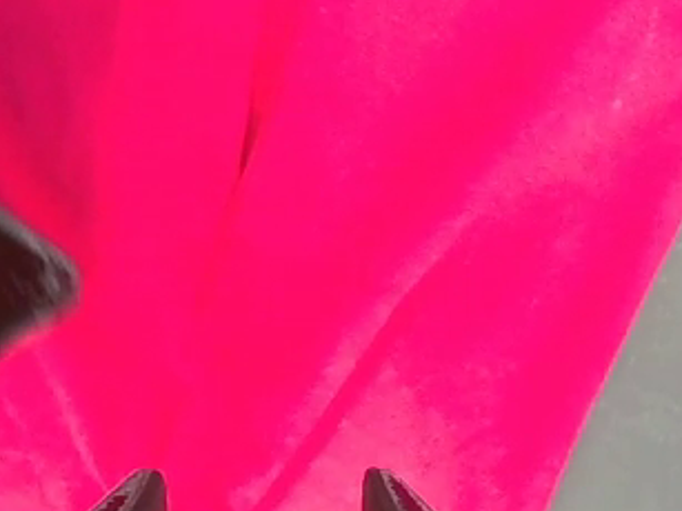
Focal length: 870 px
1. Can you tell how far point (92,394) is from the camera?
roughly 23.7 centimetres
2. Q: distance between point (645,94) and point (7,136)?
roughly 16.6 centimetres
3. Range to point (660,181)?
roughly 23.2 centimetres
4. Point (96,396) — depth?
roughly 23.7 centimetres
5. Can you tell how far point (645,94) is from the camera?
roughly 23.0 centimetres
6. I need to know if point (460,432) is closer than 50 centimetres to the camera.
yes
